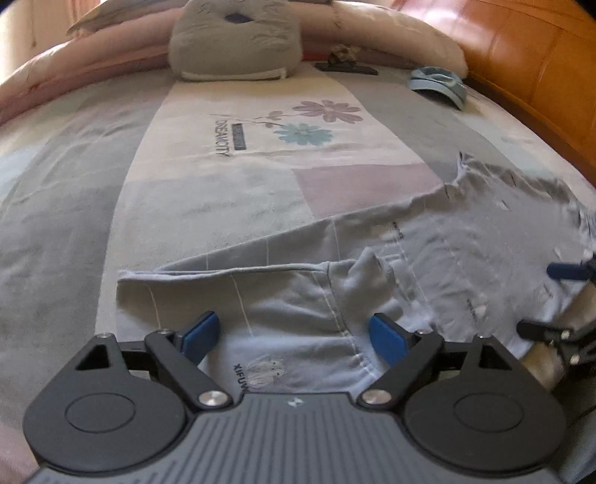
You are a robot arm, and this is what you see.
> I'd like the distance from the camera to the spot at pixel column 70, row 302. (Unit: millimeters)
151 mm
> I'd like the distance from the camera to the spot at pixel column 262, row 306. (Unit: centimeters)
16 cm
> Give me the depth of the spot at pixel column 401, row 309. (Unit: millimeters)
164 mm
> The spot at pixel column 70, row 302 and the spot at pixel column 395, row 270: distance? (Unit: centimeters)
24 cm
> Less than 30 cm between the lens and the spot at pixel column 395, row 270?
yes
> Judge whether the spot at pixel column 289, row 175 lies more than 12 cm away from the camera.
yes
